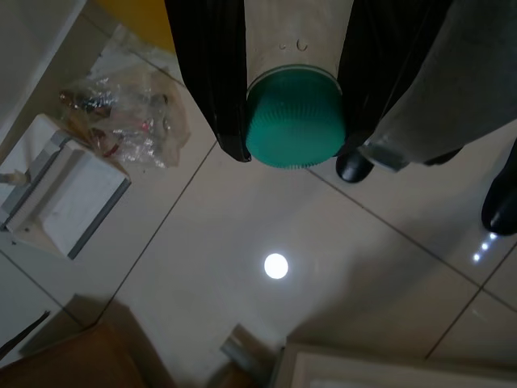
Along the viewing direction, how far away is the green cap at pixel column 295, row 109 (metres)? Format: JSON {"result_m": 0.079}
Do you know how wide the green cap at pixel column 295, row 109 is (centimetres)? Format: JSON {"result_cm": 2.5}
